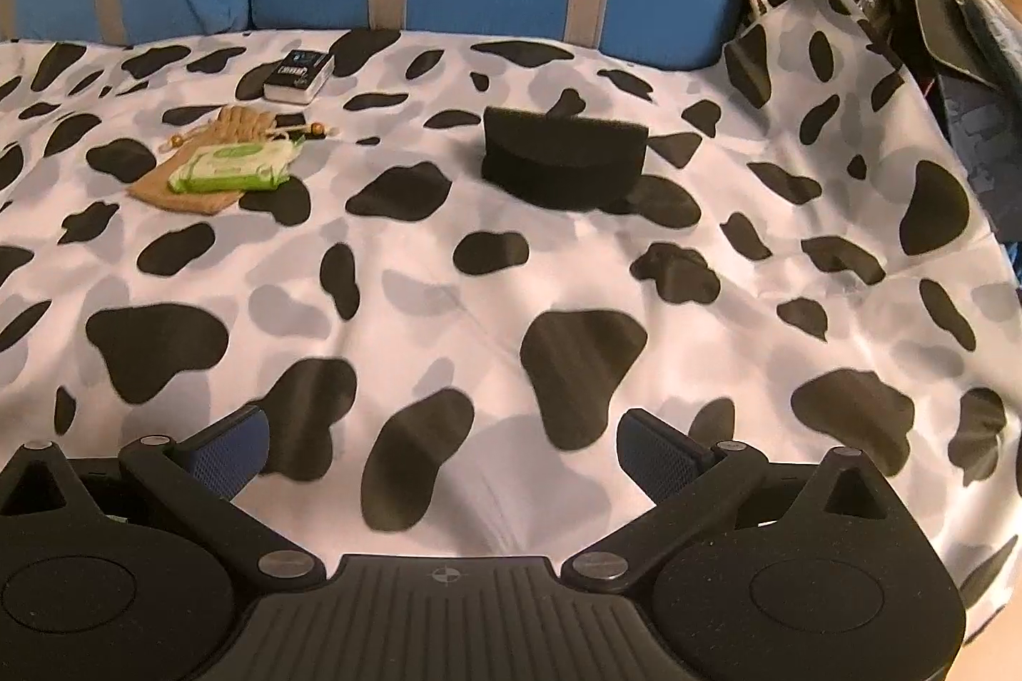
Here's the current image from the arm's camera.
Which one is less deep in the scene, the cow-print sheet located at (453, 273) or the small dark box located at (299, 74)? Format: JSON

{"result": "cow-print sheet"}

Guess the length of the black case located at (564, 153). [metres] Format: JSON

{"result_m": 0.116}

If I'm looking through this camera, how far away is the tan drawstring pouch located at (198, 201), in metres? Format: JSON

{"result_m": 0.376}

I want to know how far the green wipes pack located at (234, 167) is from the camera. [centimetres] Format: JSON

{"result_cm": 38.2}

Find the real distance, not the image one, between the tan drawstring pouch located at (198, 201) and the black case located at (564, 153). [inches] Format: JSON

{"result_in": 10.8}

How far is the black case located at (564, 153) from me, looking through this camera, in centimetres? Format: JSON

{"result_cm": 35.6}

